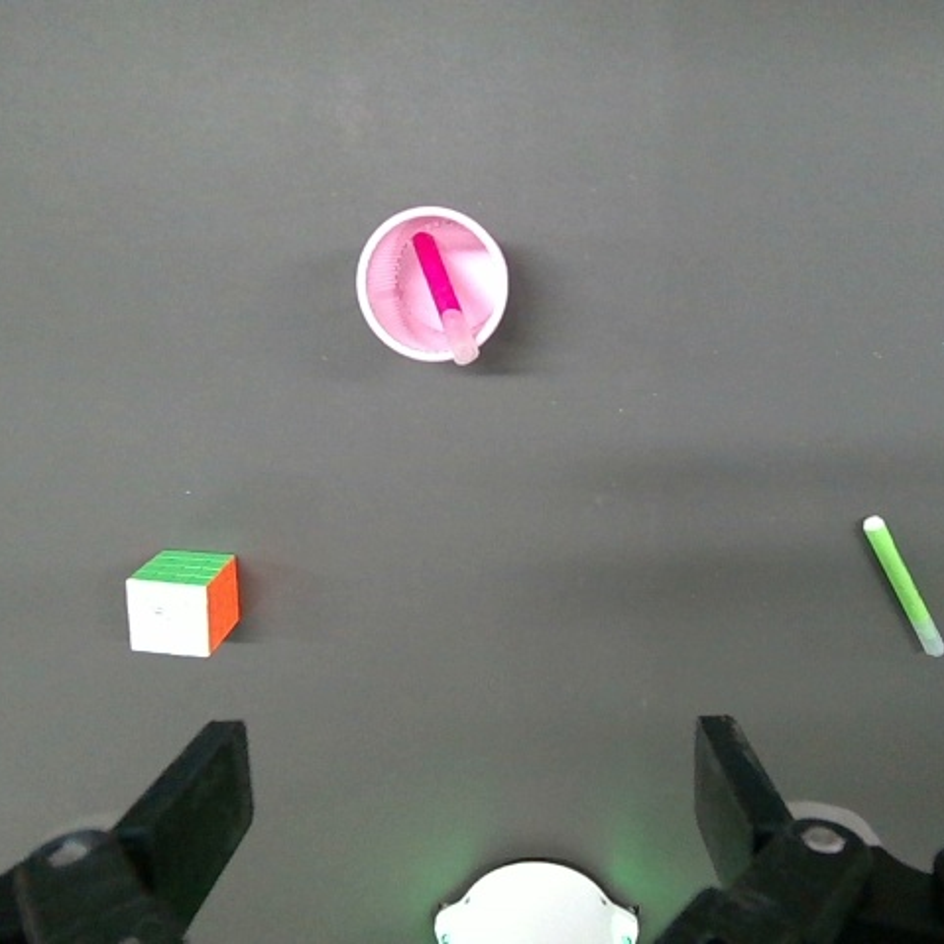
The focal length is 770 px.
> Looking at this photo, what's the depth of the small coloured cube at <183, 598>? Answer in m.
Looks like 0.567 meters.
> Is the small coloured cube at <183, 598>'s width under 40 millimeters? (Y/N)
N
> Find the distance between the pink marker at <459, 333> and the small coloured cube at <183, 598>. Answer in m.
Just about 0.298 meters.
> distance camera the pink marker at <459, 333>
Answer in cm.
Estimated at 46.0 centimeters.
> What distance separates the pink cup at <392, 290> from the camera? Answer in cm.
Close to 51.0 centimeters.
